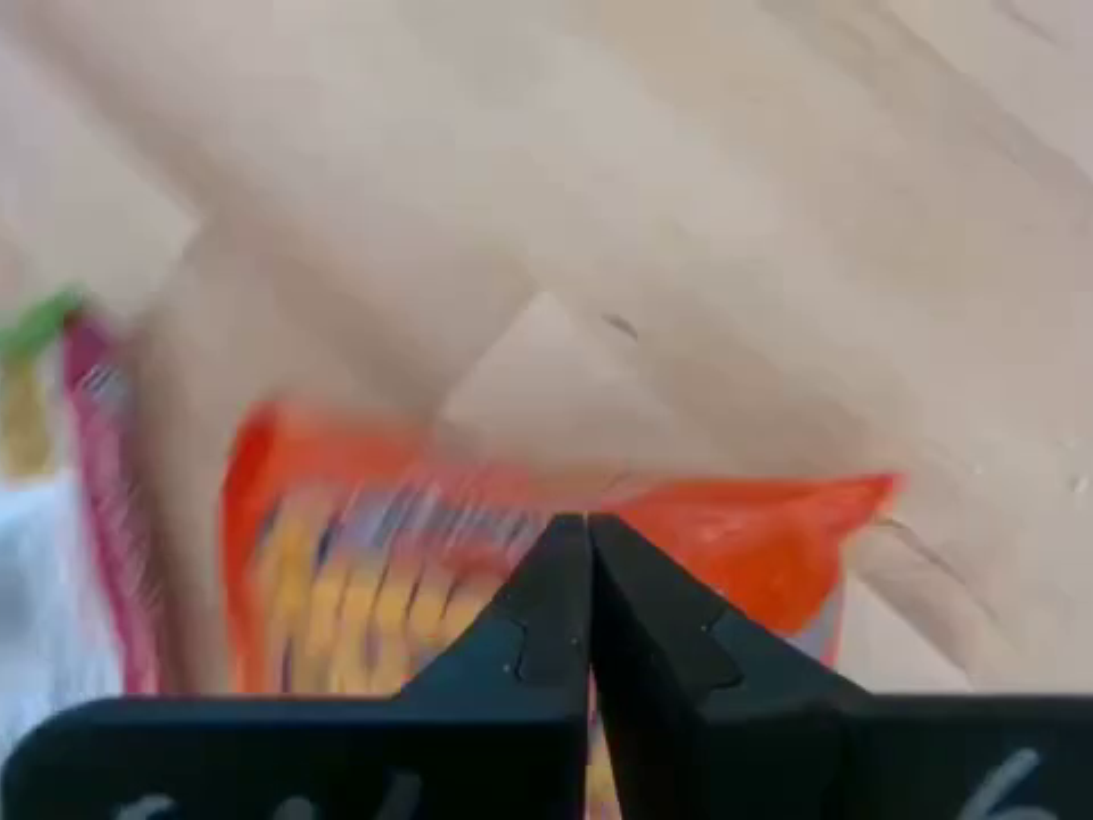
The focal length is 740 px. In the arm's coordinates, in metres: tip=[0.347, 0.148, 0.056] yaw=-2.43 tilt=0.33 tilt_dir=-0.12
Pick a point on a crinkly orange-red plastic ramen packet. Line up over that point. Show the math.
Crinkly orange-red plastic ramen packet: pixel (383, 527)
Spot straight below the gripper: (634, 460)
Error right in the image ≈ -0.060 m
Error up in the image ≈ -0.017 m
Image right, in the arm's axes = (cos(yaw), sin(yaw)) = (cos(-2.43), sin(-2.43)) = (-0.757, -0.653)
Image up, in the arm's axes = (-sin(yaw), cos(yaw)) = (0.653, -0.757)
Move = error right · image right + error up · image up = -0.060 · (-0.757, -0.653) + (-0.017) · (0.653, -0.757) = (0.034, 0.052) m
Target = tip + move = (0.347, 0.148) + (0.034, 0.052) = (0.381, 0.200) m
Length of the move = √(0.034² + 0.052²) = 0.062 m
Already lined up (within 0.02 m)? 0.062 ≥ 0.02, so no
